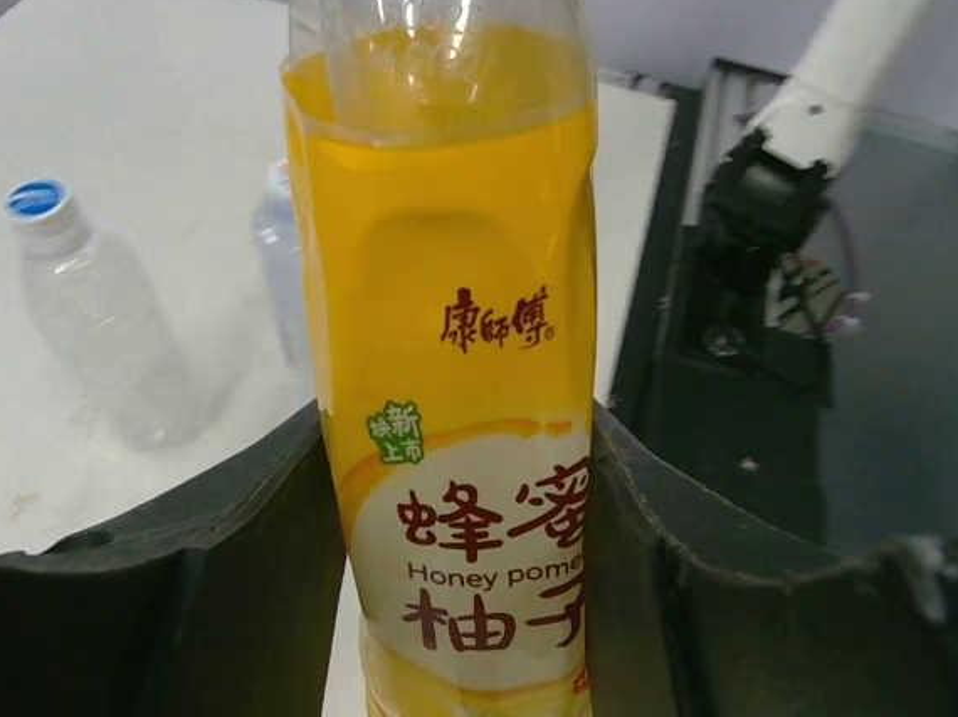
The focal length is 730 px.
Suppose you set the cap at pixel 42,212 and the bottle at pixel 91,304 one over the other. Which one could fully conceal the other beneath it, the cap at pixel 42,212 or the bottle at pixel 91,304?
the bottle

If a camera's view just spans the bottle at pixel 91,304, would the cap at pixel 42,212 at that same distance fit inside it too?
yes

